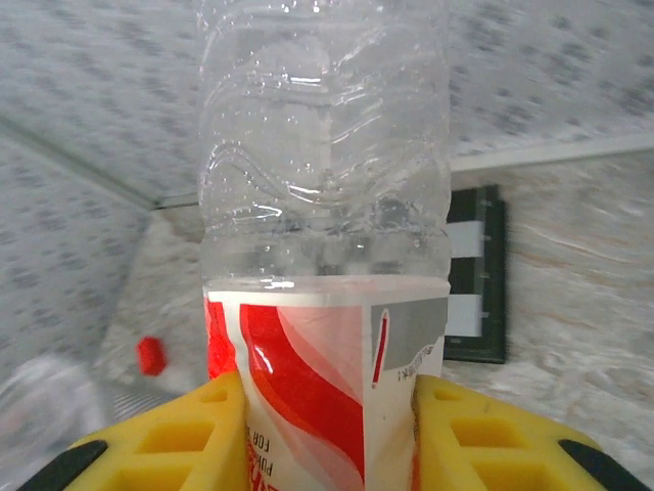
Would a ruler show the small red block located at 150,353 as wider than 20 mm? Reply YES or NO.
YES
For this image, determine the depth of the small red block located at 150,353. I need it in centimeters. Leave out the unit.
64.6
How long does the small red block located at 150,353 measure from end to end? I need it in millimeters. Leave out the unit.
66
